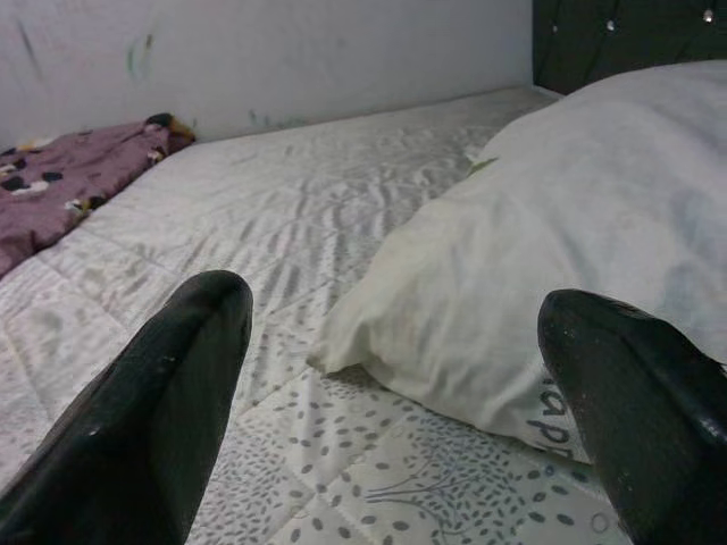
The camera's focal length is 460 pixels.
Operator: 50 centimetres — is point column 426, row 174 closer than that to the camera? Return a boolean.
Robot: false
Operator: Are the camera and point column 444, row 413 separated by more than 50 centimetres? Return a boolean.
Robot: false
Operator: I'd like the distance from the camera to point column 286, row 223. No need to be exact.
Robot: Around 71 centimetres.
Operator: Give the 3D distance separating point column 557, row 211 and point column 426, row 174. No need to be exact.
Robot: About 56 centimetres apart.
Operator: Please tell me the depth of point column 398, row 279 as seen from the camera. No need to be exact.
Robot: 31 centimetres, roughly.
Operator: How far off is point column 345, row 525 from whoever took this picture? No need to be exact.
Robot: Its depth is about 26 centimetres.
